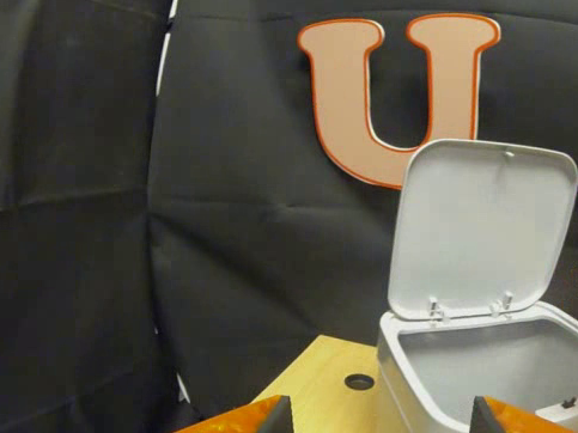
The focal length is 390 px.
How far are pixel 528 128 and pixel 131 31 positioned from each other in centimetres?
74.3

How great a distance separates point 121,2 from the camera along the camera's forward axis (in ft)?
1.902

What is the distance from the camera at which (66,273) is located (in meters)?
0.608

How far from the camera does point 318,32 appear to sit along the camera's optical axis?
619 millimetres

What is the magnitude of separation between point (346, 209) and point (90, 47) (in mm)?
600

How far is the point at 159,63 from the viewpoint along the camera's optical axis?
72.5cm

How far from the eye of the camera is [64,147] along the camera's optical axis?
0.575 m

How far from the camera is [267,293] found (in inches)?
33.59

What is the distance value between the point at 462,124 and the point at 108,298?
738 millimetres

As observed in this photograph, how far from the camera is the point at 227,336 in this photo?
887 millimetres

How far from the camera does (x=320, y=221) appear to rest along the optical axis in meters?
0.732

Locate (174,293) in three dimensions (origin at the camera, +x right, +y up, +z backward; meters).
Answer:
(-0.276, -0.199, -0.859)

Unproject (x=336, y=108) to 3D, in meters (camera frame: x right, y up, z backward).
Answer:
(0.078, 0.216, -0.646)

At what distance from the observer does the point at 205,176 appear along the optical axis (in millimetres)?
760

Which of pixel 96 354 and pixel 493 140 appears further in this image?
pixel 96 354

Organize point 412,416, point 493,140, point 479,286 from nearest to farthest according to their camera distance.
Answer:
point 412,416, point 479,286, point 493,140

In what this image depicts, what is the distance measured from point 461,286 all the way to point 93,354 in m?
0.691

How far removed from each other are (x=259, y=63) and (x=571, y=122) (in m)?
0.564

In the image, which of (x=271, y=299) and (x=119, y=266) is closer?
(x=119, y=266)

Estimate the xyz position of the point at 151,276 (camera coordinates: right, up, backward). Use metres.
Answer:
(-0.319, -0.150, -0.827)

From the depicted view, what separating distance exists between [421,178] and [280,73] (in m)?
0.455

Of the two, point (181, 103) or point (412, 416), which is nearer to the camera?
point (412, 416)

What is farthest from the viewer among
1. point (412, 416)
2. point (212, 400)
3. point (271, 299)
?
point (212, 400)
